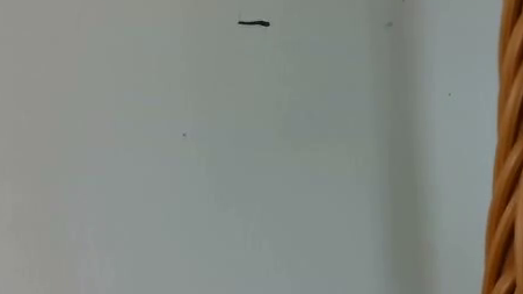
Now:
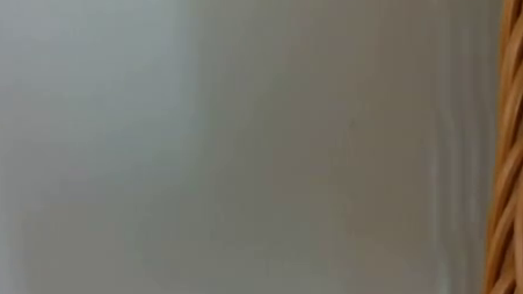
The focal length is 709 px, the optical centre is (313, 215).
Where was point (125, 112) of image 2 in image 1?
out of view
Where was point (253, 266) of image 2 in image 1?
out of view
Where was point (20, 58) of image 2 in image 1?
out of view
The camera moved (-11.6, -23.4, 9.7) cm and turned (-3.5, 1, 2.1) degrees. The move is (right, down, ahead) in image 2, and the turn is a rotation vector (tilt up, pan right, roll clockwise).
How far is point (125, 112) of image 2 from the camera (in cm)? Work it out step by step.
Match in image 1: out of view, so can't triangulate
Depth ~ 12.7 cm
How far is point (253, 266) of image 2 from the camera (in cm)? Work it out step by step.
Match in image 1: out of view, so can't triangulate
Depth ~ 14.2 cm
